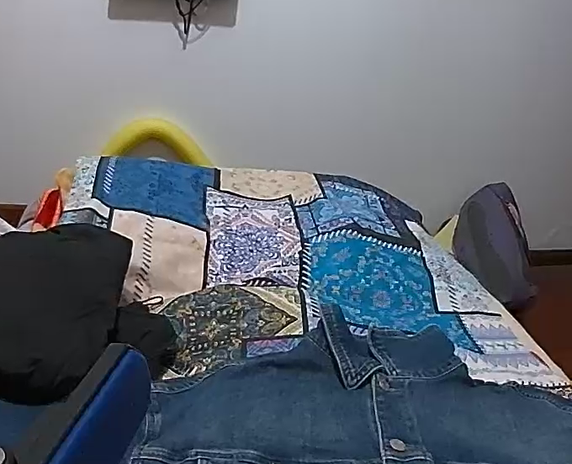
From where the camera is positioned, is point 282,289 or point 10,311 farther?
point 282,289

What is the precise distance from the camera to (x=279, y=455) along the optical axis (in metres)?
0.430

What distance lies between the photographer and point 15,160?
1594 mm

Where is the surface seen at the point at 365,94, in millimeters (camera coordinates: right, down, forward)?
(262, -463, 1684)

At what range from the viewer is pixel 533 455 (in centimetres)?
45.1

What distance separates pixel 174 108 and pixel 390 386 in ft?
4.263

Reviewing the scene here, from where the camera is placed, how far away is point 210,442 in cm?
43.6

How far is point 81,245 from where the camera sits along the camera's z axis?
2.105ft

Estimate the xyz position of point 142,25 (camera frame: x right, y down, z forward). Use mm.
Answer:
(-467, -633, 1491)

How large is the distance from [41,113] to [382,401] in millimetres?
1486

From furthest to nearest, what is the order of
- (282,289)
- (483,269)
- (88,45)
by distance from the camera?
(483,269), (88,45), (282,289)

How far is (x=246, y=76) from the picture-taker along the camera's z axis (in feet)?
5.279

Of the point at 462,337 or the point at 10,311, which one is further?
the point at 462,337

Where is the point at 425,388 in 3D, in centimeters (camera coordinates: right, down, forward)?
(15.3, 17.9, 55.1)

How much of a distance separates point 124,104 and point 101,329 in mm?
1193

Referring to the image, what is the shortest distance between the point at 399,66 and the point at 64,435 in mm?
1735

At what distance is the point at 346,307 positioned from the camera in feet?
2.279

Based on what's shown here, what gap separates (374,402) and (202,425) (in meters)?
0.181

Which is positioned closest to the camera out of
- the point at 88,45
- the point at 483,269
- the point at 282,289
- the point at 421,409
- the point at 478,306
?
the point at 421,409

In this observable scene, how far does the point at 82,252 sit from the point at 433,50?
1429 mm

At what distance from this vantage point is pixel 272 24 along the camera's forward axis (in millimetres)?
1549

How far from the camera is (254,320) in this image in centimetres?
65.0

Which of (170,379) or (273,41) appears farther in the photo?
(273,41)
